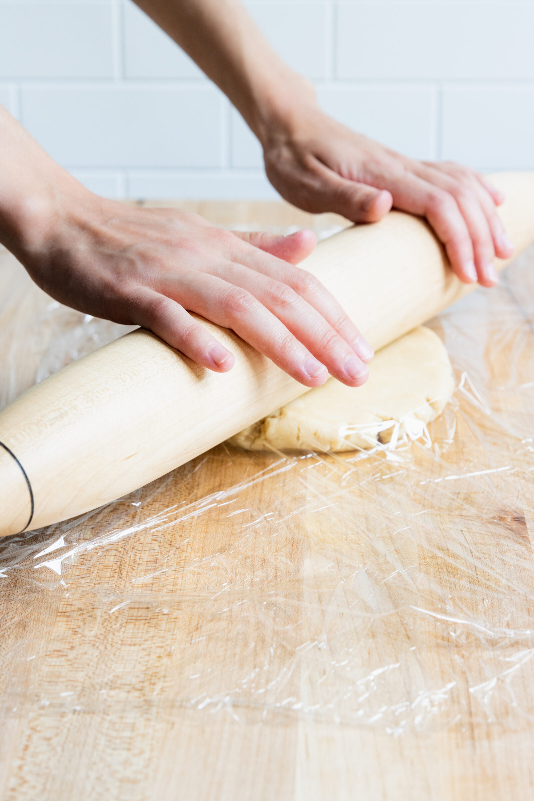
Input: From the camera, how far is the pie crust dough seen at x=366, y=406?
Output: 55 centimetres
